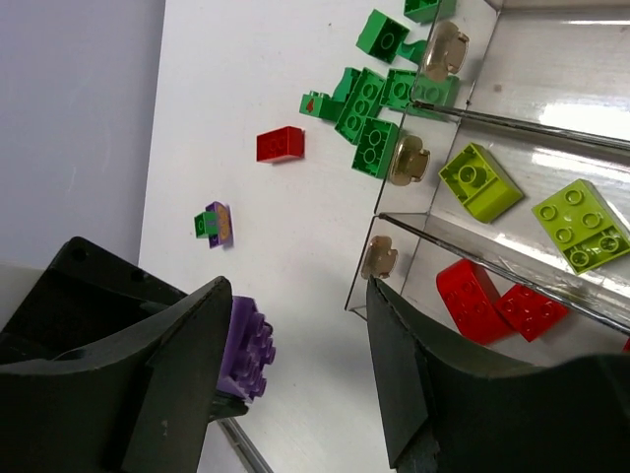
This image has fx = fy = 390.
Q: If a vertical line is drawn on the image halfway between the green lego seen at (381, 36) and the purple lego seen at (250, 350), is the purple lego seen at (250, 350) to its right or left?
A: left
Q: To push the small square green plastic brick seen at (576, 217) closer to the purple lego seen at (250, 350), which way in the camera image should the gripper shove it, right or left?
A: left
Q: Going to the green lego seen at (381, 36) and then back again, does the gripper move leftward first, in the camera's view?
A: no
Q: Should the photographer's focus distance for the green lego seen at (381, 36) be set nearer or farther compared with that for the purple lego seen at (250, 350)?
A: farther
